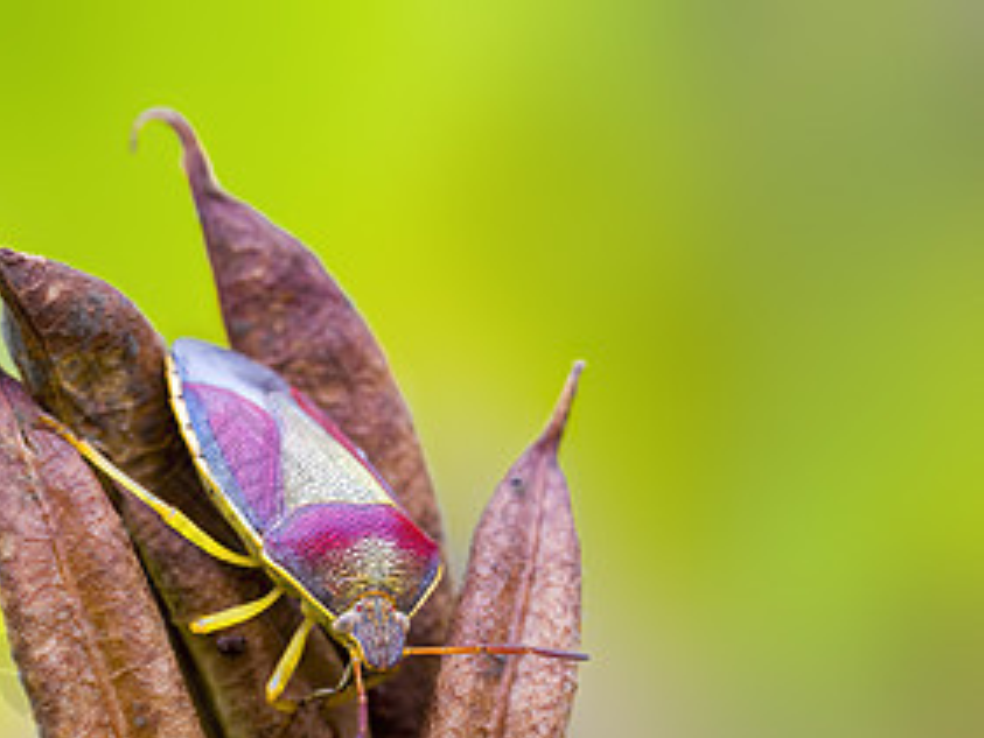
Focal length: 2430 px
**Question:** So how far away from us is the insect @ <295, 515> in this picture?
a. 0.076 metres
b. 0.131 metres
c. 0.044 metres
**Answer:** a

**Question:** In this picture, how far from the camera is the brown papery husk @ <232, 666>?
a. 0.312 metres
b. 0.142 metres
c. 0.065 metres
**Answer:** c

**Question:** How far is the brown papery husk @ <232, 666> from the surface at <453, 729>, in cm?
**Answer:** 0.6 centimetres

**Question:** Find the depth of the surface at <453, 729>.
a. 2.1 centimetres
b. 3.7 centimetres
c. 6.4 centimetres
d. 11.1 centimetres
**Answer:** c

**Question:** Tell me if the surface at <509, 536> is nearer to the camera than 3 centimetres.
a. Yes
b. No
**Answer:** b

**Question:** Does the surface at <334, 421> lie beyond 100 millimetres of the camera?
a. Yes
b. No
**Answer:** b

